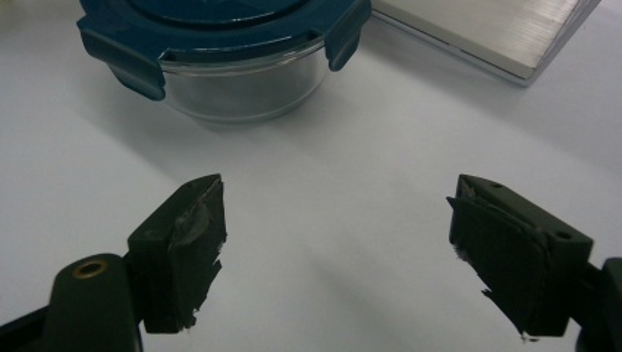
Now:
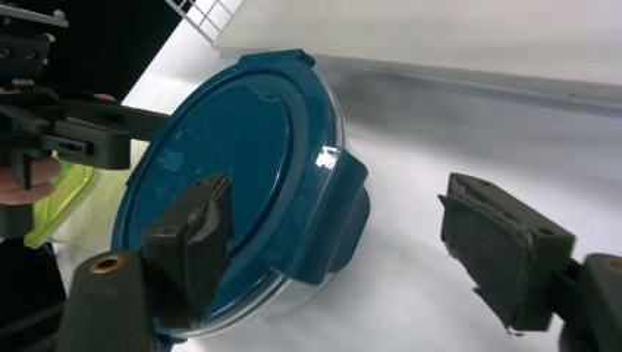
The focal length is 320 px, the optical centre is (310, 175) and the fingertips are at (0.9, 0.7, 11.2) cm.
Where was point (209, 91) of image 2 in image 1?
out of view
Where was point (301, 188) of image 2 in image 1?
[325, 6]
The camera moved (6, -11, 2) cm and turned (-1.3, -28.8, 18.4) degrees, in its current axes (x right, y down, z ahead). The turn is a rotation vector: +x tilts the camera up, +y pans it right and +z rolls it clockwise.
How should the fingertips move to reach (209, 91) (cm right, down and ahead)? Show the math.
In image 1: out of view, so can't triangulate
Depth by eye ≈ 19.2 cm
Right of the camera = (x - centre x) · depth / focal length = (209 - 310) · 19.2 / 320 = -6.1 cm
Down from the camera = (y - centre y) · depth / focal length = (91 - 175) · 19.2 / 320 = -5.0 cm
Offset = (right, down, depth) - fingertips = (-6.1, -5.0, 19.2) - (0.9, 0.7, 11.2) = (-7.0, -5.7, 8.0) cm
Between the fingers? no
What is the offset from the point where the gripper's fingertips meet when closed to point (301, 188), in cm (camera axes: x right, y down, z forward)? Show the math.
In image 1: (325, 6)
Lens distortion: small
With the camera's turn undone = (325, 6) rotated by (1.3, 28.8, -18.4) degrees = (435, -47)
Disparity in y = -47 - 188 = -235 px
Pixels from centre = -47 - 175 = -222 px
Depth = (focal length · move down - pixels from centre · move ahead) / disparity = (320 · (-11) - (-222) · 2) / (-235) = (-3520 - (-444)) / (-235) = -3076 / (-235) = 13.1 cm
Right of the camera = (x - centre x) · depth / focal length = (301 - 310) · 13.1 / 320 = -0.4 cm
Down from the camera = (y - centre y) · depth / focal length = (188 - 175) · 13.1 / 320 = 0.5 cm
Offset = (right, down, depth) - fingertips = (-0.4, 0.5, 13.1) - (0.9, 0.7, 11.2) = (-1.3, -0.2, 1.9) cm
Between the fingers? no
